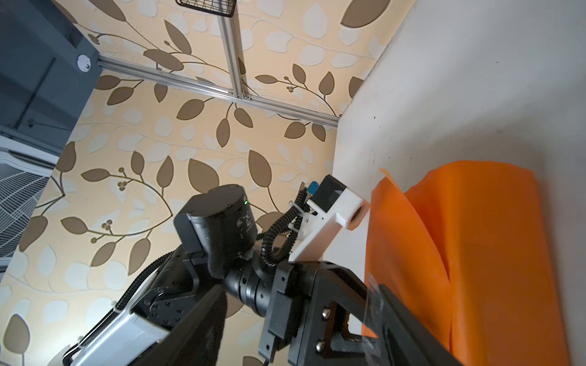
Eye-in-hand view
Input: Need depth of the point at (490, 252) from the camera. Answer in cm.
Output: Its depth is about 13.7cm.
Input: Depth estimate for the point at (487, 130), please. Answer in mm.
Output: Approximately 212mm.
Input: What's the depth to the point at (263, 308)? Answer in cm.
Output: Somewhere near 19.3cm.
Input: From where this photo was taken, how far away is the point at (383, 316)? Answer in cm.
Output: Approximately 8.3cm.
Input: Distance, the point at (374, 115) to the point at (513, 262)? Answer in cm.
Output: 41.1cm or so.
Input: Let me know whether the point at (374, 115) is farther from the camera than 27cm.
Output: Yep.
